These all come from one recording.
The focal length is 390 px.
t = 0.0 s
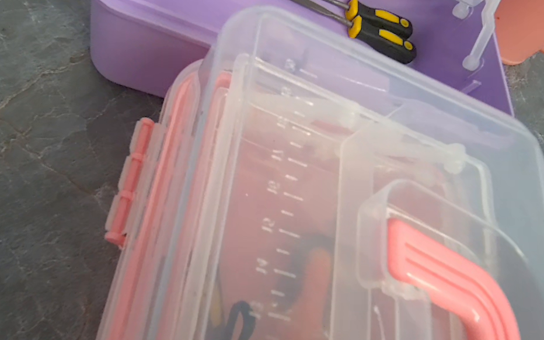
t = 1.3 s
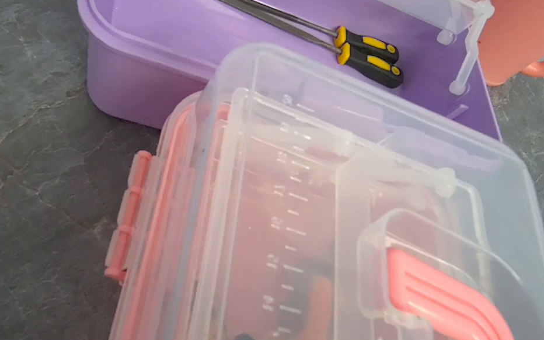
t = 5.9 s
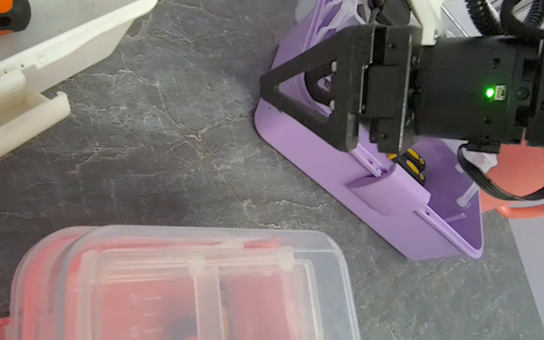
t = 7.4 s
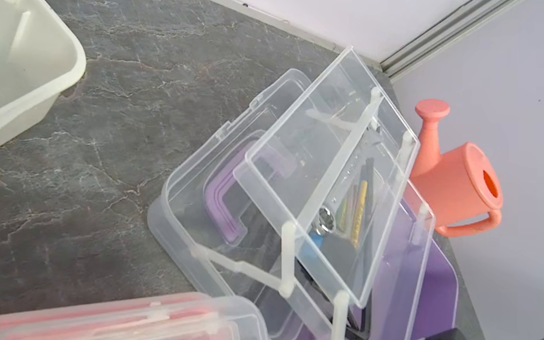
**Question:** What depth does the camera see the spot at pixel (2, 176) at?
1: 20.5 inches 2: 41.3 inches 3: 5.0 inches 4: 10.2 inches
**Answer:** 4

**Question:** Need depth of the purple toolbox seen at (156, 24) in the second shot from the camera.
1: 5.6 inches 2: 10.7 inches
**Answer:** 2

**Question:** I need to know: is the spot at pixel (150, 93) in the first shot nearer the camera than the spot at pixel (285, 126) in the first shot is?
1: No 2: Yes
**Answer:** 1

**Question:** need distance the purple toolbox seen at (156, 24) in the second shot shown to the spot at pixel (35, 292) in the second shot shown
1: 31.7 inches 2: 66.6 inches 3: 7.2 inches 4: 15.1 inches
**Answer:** 3

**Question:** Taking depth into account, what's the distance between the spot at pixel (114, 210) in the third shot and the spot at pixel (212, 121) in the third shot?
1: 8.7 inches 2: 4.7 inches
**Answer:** 2

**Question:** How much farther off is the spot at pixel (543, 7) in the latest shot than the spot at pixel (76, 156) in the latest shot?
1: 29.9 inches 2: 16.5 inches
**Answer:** 2

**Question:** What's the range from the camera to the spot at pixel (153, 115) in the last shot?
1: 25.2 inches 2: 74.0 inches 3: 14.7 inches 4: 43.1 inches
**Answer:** 3

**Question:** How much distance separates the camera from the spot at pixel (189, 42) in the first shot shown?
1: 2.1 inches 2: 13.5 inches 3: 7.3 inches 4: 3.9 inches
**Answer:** 3

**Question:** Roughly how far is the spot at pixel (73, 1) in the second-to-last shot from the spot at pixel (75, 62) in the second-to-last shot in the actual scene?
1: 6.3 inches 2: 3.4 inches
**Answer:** 2

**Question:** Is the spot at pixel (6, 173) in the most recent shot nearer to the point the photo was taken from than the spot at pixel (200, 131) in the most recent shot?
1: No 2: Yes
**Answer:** 2

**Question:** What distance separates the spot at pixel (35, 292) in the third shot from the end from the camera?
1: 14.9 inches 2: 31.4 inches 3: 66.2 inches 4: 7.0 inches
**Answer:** 4

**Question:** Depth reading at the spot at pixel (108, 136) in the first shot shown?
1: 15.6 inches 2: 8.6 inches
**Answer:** 2

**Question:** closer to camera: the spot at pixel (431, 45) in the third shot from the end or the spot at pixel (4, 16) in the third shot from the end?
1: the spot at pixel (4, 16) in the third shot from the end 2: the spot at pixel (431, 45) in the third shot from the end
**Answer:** 1

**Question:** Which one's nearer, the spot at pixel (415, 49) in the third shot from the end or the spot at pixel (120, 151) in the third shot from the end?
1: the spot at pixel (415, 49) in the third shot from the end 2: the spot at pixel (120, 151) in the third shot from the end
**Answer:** 2

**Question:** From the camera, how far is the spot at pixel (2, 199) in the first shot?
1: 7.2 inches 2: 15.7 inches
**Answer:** 1

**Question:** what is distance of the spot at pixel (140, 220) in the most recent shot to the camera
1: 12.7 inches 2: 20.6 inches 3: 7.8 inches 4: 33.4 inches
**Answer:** 1

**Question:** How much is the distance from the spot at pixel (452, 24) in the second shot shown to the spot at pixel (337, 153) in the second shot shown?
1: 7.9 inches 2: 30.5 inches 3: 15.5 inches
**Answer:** 1

